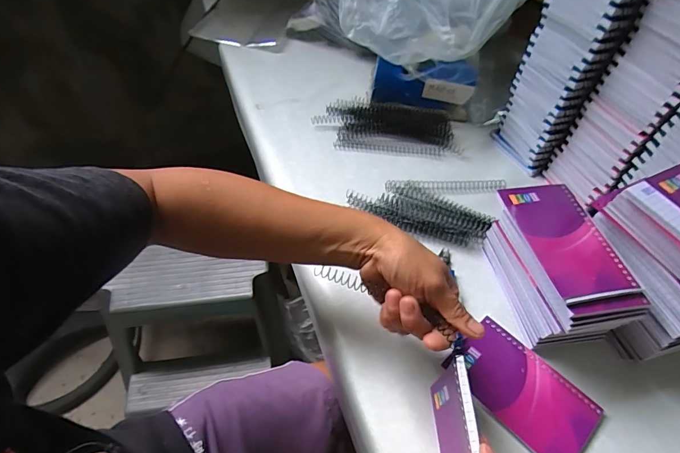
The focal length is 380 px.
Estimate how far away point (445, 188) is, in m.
0.504
